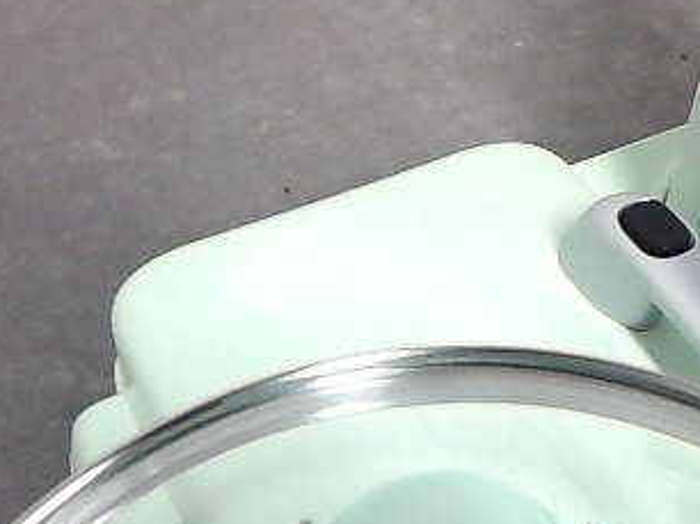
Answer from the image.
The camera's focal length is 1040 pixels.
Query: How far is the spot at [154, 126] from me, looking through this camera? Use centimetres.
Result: About 49.6 cm.
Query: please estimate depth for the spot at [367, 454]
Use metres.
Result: The depth is 0.189 m.
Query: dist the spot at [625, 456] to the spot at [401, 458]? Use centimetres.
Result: Close to 4.1 cm.
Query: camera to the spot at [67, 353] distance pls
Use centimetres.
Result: That's 41.2 cm.
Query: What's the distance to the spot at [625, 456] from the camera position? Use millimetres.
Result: Approximately 185 mm.
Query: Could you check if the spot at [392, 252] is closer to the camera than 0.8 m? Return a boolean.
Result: True
